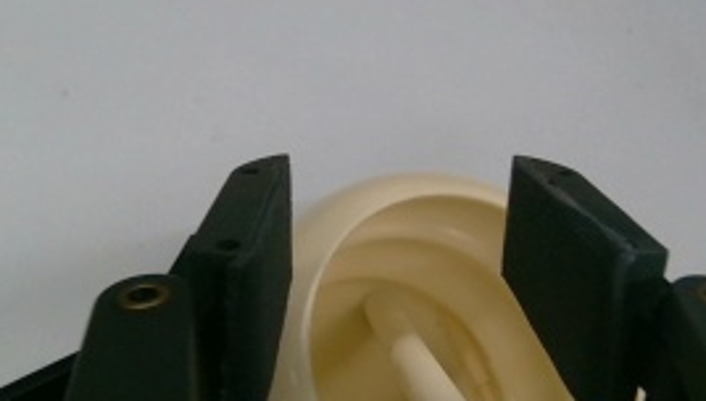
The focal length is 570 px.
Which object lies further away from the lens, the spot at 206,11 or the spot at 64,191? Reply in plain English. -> The spot at 206,11 is deeper.
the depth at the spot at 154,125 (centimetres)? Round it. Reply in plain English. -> Roughly 24 cm from the viewpoint.
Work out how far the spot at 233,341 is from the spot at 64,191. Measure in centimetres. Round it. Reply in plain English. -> Close to 17 cm.
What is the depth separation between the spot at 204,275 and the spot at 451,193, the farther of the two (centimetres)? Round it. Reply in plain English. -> 7 cm behind.
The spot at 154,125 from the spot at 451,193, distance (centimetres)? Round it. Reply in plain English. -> Looks like 15 cm.
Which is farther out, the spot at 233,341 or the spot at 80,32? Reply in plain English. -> That's the spot at 80,32.
